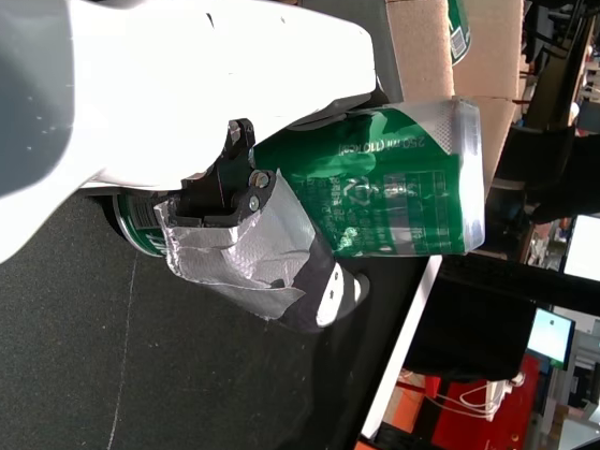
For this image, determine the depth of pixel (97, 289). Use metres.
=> 0.171 m
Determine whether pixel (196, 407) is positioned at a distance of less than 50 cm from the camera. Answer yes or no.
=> yes
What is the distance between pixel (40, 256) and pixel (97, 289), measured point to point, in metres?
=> 0.027 m
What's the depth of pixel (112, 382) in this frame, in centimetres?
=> 18.6 cm
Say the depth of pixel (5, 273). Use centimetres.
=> 14.2 cm
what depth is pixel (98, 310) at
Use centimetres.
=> 17.3 cm
